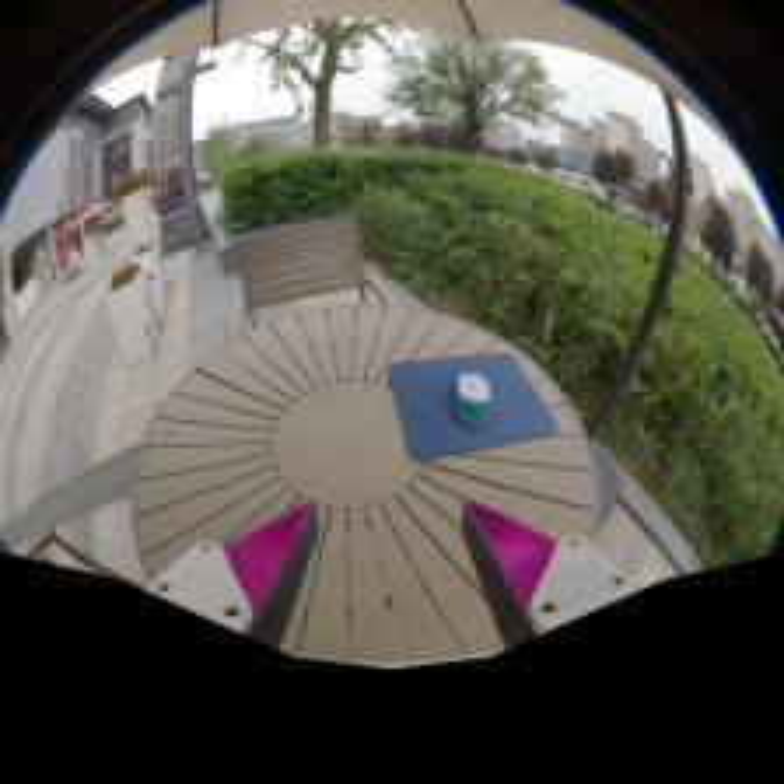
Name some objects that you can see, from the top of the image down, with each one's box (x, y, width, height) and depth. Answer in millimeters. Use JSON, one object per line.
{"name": "tree", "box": [336, 126, 28, 24], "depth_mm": 3693}
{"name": "wooden slatted chair", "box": [238, 214, 147, 112], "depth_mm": 1042}
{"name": "white planter", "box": [133, 248, 31, 74], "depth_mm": 2063}
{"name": "blue placemat", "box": [388, 354, 168, 104], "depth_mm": 459}

